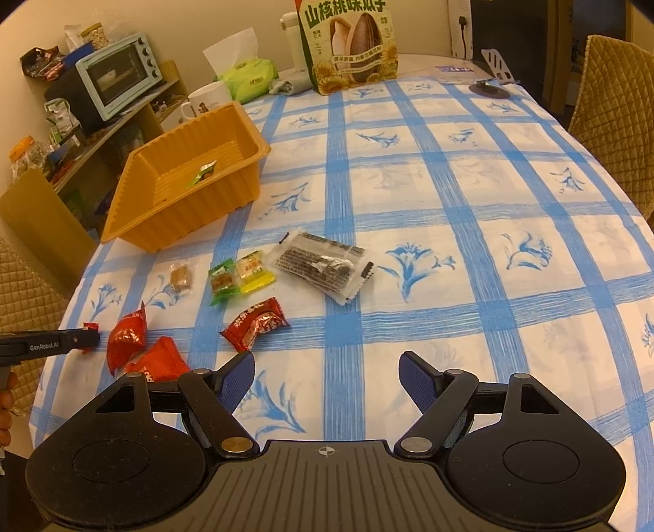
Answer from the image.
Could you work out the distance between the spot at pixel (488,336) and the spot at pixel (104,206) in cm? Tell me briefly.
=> I get 131.2 centimetres.
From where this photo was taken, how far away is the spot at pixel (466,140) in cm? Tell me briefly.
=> Maybe 36.0 centimetres.
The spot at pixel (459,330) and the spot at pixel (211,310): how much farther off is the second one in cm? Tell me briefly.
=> About 5.6 centimetres.
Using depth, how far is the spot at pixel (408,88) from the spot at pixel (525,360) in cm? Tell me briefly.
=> They're about 54.9 centimetres apart.
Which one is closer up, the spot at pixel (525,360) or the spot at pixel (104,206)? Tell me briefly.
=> The spot at pixel (525,360) is in front.
